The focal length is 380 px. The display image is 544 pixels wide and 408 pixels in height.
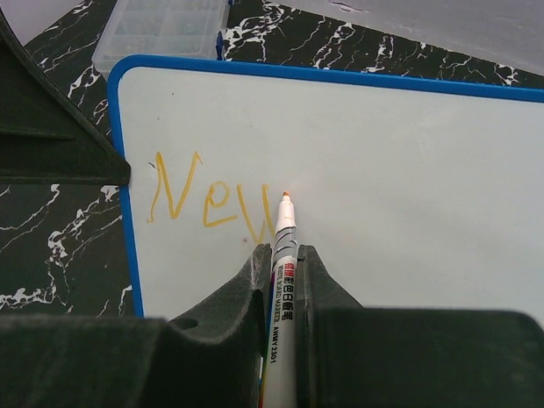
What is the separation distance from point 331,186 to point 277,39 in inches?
14.54

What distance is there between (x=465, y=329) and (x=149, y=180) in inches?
8.00

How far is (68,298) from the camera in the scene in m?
0.338

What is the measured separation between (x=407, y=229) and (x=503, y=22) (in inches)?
14.81

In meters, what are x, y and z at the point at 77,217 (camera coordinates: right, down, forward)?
(-0.186, 0.013, 0.382)

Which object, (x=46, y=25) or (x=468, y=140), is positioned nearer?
(x=468, y=140)

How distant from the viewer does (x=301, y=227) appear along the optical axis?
21.3 cm

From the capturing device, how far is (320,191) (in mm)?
203

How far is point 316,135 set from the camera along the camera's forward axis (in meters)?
0.192

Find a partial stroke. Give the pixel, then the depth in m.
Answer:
[210,201], 0.215 m

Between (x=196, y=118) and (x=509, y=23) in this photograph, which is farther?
(x=509, y=23)

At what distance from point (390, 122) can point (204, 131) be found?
9.4 cm

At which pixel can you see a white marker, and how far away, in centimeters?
[282, 258], 12.9 centimeters

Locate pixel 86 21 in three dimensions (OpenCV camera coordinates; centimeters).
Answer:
(-25.6, -25.3, 55.2)

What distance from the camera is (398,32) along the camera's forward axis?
49.3 cm

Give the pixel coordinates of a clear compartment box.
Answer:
(163, 25)

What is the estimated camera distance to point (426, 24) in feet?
1.562

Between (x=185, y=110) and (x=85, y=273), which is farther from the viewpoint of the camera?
(x=85, y=273)

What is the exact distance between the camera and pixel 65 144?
0.198 meters

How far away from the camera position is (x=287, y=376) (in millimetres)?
86
